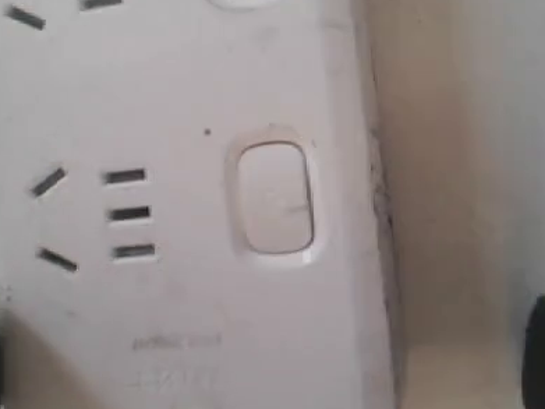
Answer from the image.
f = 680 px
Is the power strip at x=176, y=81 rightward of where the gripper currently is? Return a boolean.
false
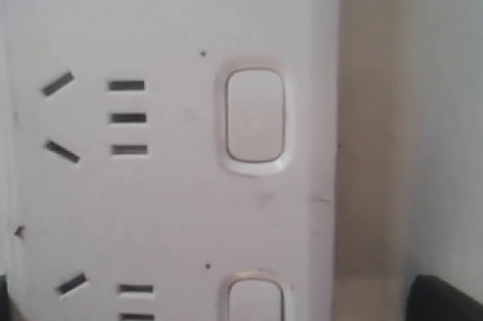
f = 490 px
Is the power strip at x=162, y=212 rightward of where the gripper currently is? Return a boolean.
false
